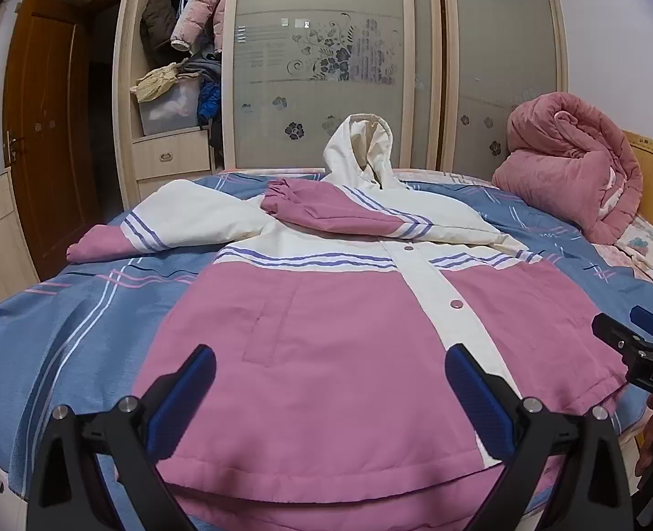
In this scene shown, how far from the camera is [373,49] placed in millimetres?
895

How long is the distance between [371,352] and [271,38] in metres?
1.22

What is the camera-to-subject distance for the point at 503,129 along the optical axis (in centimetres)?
103.9

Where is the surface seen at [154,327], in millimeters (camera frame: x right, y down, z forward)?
(-154, 56, 212)

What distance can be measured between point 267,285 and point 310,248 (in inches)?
3.96

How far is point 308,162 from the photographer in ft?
3.68

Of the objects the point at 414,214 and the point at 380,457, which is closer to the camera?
the point at 380,457

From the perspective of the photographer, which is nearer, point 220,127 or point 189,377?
point 189,377

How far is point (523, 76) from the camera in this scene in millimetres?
889

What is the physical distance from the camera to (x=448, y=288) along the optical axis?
0.28 meters

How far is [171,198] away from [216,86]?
910 mm

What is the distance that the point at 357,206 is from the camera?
1.357ft

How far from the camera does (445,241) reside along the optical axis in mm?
394

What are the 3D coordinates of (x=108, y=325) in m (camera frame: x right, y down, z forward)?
(-0.207, 0.057, 0.202)

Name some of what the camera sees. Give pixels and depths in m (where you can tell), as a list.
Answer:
- blue plaid bed cover (79, 305)
- pink-cuffed sleeve (329, 209): 0.396 m

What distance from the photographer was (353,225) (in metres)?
0.38

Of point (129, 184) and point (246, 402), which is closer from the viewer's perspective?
point (246, 402)

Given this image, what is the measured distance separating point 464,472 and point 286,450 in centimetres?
9.9
